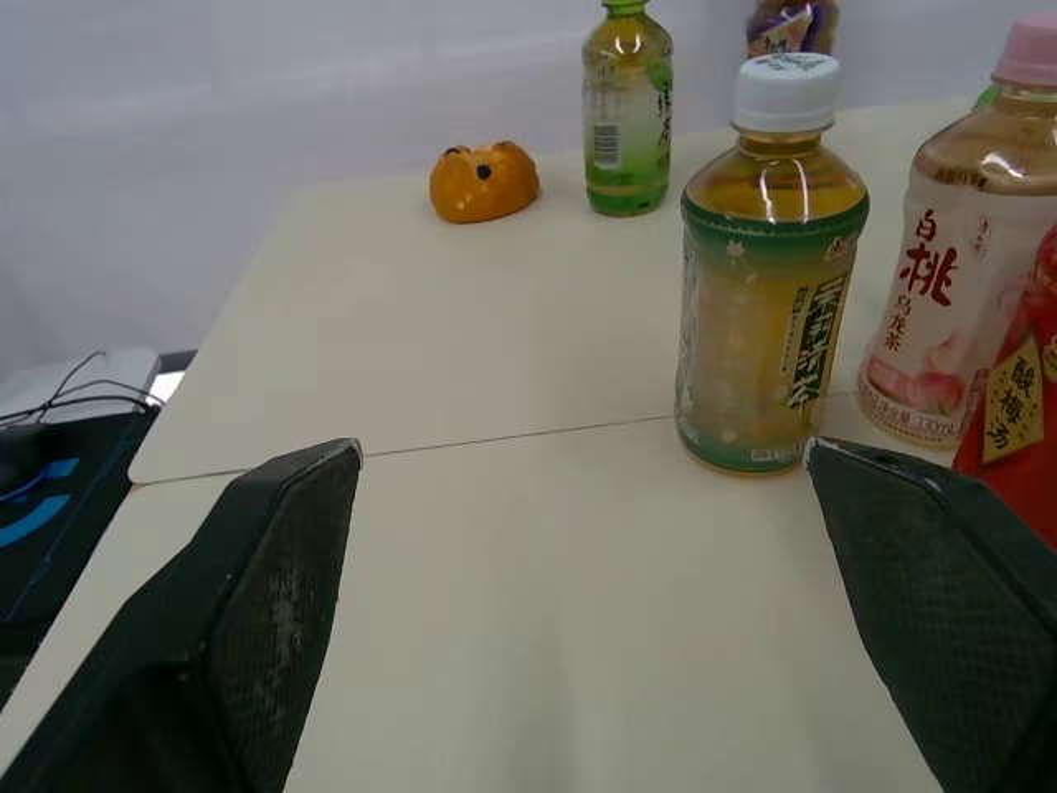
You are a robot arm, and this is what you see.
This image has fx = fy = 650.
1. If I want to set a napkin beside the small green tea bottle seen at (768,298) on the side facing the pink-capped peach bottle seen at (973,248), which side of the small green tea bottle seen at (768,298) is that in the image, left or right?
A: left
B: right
B
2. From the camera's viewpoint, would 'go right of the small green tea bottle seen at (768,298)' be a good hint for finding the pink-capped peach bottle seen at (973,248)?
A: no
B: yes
B
